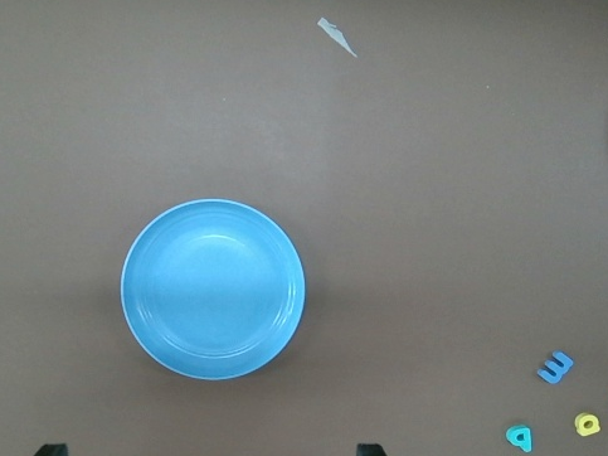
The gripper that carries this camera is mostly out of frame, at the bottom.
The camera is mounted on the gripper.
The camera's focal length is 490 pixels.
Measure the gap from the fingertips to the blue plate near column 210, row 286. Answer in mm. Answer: approx. 378 millimetres
